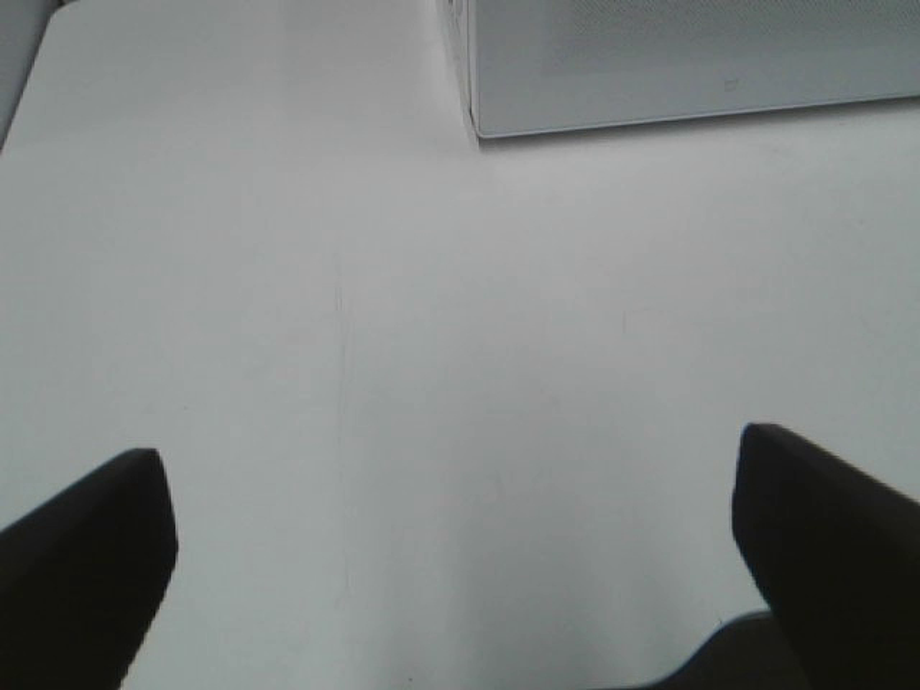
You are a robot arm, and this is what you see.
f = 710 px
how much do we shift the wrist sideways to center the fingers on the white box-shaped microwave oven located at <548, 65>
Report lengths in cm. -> 6.4 right
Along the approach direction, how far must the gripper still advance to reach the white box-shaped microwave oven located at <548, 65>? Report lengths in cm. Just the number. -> 37.9
